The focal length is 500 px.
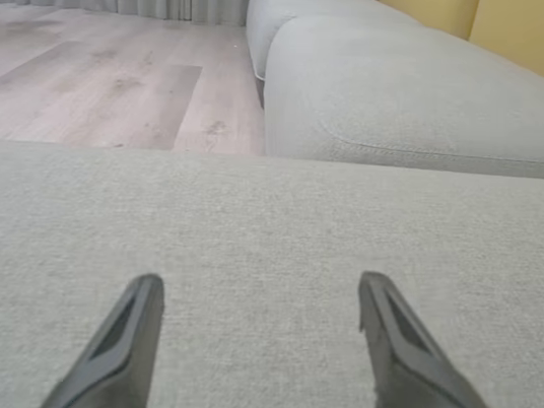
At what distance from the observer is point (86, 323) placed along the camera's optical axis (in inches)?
8.33

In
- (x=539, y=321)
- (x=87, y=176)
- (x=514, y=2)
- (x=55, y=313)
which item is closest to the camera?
(x=55, y=313)

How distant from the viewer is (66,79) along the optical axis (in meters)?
1.90

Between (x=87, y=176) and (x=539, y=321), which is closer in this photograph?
(x=539, y=321)

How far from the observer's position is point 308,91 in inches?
31.94

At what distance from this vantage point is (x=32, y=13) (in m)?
3.17

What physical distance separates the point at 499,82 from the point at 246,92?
4.282 feet

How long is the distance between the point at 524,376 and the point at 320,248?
0.12 metres

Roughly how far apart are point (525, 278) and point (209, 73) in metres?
2.10

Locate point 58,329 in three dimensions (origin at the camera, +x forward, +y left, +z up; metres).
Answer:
(0.208, 0.092, -0.054)

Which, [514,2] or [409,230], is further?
[514,2]

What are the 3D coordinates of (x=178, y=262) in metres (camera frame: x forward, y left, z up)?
(0.257, 0.049, -0.031)

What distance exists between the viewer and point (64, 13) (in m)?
3.24

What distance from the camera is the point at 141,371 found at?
83 millimetres

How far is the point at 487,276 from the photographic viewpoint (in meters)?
0.27

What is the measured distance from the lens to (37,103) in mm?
1633

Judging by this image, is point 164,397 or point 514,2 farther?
point 514,2

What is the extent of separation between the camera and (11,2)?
11.303 feet

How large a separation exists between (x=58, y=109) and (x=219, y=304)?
61.51 inches

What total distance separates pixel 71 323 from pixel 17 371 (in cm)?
3.1

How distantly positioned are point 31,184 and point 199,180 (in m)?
0.11

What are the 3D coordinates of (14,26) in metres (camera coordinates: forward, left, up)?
(2.710, 1.389, 0.956)

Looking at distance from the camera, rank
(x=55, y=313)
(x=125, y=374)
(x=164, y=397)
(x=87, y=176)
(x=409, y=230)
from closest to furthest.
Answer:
1. (x=125, y=374)
2. (x=164, y=397)
3. (x=55, y=313)
4. (x=409, y=230)
5. (x=87, y=176)
